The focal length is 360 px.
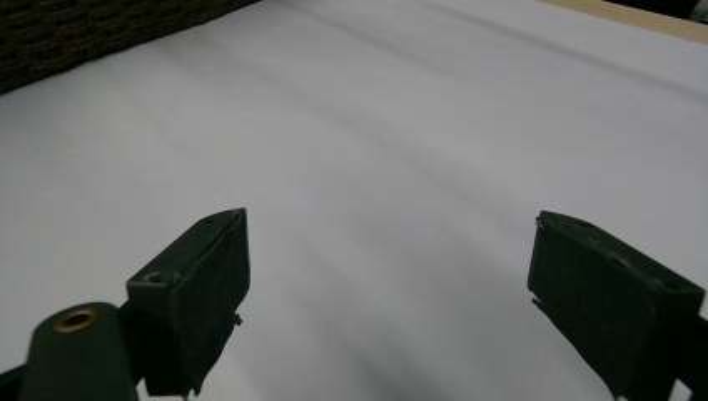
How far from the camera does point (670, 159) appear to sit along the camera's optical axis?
0.705 feet

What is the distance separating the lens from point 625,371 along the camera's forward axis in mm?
64

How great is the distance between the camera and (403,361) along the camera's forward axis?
0.495 ft

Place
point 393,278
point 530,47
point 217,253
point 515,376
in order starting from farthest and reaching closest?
point 530,47, point 393,278, point 515,376, point 217,253

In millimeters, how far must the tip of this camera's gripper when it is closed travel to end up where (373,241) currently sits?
79

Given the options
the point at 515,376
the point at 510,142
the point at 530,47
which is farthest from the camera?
the point at 530,47

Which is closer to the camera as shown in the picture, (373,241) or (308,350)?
(308,350)

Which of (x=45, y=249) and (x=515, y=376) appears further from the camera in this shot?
(x=45, y=249)

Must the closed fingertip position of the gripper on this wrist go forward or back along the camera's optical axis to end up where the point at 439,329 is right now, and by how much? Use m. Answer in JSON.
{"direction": "forward", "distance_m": 0.046}

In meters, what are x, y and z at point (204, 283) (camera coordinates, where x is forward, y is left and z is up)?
(0.070, 0.029, -0.016)

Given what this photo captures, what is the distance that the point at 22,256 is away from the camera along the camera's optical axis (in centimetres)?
19.5

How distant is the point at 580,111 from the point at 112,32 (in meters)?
0.39

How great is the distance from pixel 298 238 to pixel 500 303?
10.4 centimetres

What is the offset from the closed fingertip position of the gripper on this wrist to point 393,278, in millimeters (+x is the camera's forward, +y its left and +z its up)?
(63, -10, -31)

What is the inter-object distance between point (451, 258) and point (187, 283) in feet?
0.46

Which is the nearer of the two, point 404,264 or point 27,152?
point 404,264

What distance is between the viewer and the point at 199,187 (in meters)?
0.22

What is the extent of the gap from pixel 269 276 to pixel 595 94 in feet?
0.84

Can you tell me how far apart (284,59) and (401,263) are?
8.60 inches

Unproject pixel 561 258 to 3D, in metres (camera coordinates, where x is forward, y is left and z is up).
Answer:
(0.079, -0.046, -0.013)

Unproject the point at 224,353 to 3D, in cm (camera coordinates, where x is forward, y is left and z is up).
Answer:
(15.7, 5.6, -6.7)

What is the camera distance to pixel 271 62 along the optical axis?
0.31 m

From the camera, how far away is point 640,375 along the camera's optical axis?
6.2cm

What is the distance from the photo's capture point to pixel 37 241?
7.92 inches

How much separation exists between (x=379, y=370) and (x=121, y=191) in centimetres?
18.6

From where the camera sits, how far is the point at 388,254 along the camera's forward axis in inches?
7.25

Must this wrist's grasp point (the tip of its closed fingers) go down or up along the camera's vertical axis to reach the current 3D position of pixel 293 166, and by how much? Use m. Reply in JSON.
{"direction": "up", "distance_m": 0.028}
